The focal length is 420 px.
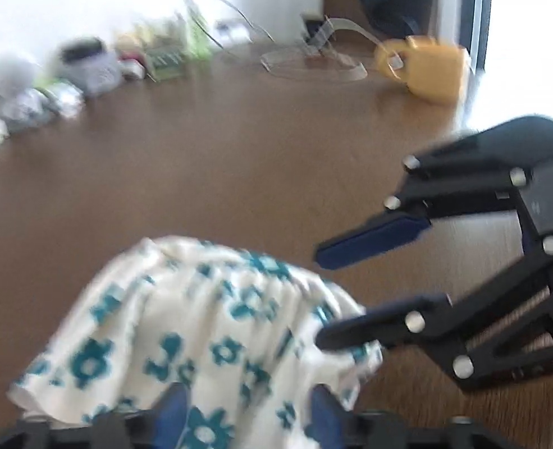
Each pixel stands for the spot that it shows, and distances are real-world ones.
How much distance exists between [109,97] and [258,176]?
1.324ft

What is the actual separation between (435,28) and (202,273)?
1.31 m

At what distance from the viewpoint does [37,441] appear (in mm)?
69

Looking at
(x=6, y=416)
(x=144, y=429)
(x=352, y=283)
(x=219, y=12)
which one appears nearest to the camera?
(x=144, y=429)

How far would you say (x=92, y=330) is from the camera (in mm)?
190

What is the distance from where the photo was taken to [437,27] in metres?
1.21

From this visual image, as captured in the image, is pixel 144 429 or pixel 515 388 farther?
pixel 515 388

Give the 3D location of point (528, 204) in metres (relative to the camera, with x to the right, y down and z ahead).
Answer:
(0.106, -0.012, 0.153)

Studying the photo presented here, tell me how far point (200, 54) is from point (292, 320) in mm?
737

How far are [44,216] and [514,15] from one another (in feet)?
5.51

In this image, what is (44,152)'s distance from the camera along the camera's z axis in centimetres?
48.6

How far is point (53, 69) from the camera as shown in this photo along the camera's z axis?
662 millimetres

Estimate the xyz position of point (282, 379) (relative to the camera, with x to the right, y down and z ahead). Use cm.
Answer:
(0.3, 6.7, 17.3)

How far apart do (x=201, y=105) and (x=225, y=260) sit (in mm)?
388

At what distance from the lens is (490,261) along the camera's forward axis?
286mm

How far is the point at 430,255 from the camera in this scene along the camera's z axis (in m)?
0.29

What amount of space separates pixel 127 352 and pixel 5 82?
0.58 metres

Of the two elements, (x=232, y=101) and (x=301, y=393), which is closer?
(x=301, y=393)

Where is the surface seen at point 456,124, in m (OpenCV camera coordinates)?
(0.234, -0.138, 0.504)

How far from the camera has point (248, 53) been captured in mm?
820

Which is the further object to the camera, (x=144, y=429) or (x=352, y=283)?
(x=352, y=283)

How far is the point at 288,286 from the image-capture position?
0.708 ft

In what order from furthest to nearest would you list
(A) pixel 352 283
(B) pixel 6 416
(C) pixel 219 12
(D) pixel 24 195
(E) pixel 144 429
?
(C) pixel 219 12, (D) pixel 24 195, (A) pixel 352 283, (B) pixel 6 416, (E) pixel 144 429
